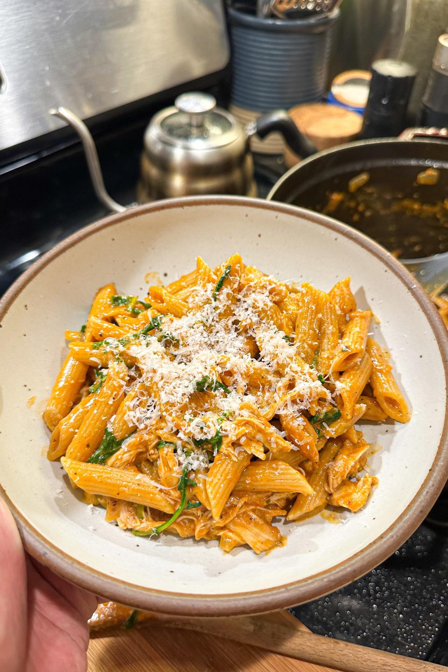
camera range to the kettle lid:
0.82 m
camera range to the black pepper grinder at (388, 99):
0.87 m
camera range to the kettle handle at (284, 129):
0.82 m
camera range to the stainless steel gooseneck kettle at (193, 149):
0.80 m
